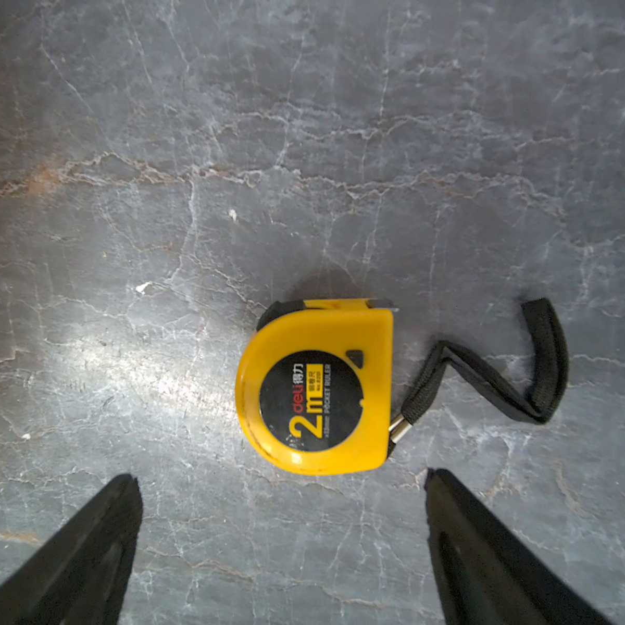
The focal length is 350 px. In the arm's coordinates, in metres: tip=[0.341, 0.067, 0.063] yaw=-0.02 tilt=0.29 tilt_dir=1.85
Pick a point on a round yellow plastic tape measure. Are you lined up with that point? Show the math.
Round yellow plastic tape measure: pixel (312, 391)
Where the gripper would land: (289, 441)
Error right in the image ≈ 0.008 m
Error up in the image ≈ 0.018 m
Image right, in the arm's axes = (cos(yaw), sin(yaw)) = (cos(-0.02), sin(-0.02)) = (1.000, -0.020)
Image up, in the arm's axes = (-sin(yaw), cos(yaw)) = (0.020, 1.000)
Move = error right · image right + error up · image up = 0.008 · (1.000, -0.020) + 0.018 · (0.020, 1.000) = (0.008, 0.018) m
New position = tip + move = (0.341, 0.067) + (0.008, 0.018) = (0.349, 0.085) m
Length of the move = √(0.008² + 0.018²) = 0.01970 m
Lined up (within 0.02 m)? 0.01970 < 0.02, so yes
